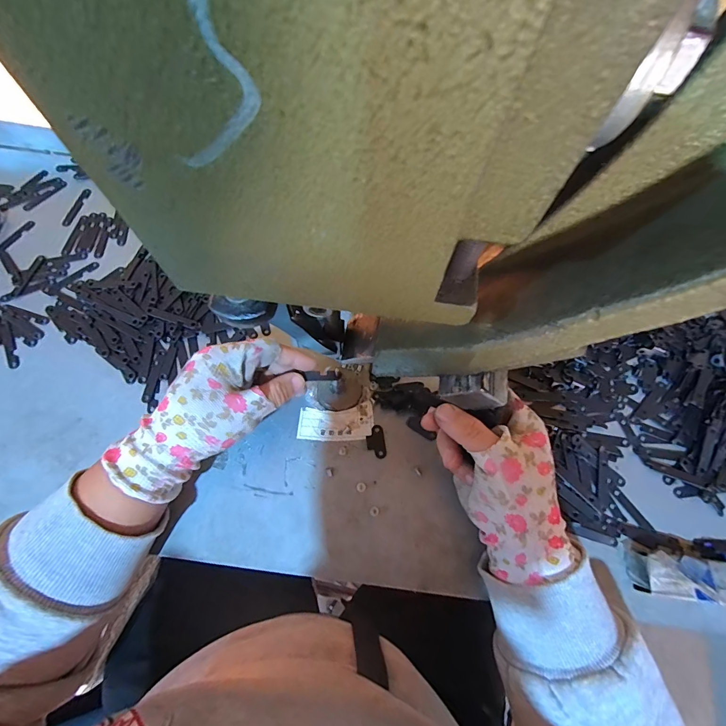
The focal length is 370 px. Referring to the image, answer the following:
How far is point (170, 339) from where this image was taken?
357mm

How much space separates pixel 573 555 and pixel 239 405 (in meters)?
0.247

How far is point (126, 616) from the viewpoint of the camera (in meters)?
0.417

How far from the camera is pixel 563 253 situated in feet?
0.366

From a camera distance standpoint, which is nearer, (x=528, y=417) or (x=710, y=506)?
(x=528, y=417)

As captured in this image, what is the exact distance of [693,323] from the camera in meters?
0.377

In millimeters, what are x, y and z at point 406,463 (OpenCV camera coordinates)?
(38, 89, 327)

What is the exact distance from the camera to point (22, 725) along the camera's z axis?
233 mm

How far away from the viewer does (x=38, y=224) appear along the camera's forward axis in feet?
1.320

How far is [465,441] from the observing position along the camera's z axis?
247 millimetres

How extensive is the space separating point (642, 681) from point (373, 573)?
176 millimetres

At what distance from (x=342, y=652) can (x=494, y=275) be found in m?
0.403

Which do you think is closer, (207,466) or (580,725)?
(580,725)

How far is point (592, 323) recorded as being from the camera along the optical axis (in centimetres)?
10.2

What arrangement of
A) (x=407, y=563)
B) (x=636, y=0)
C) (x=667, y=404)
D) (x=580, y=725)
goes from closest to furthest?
(x=636, y=0) < (x=580, y=725) < (x=407, y=563) < (x=667, y=404)

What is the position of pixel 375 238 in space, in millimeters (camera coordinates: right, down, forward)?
(3, -28, 84)

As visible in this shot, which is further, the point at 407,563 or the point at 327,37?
the point at 407,563

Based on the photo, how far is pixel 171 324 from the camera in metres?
0.359

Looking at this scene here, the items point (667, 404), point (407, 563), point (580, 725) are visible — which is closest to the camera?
point (580, 725)

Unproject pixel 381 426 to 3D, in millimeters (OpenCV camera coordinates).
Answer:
(17, 58, 338)

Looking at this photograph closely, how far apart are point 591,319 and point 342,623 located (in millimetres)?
427

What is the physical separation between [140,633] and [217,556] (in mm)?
251

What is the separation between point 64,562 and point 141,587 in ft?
0.823
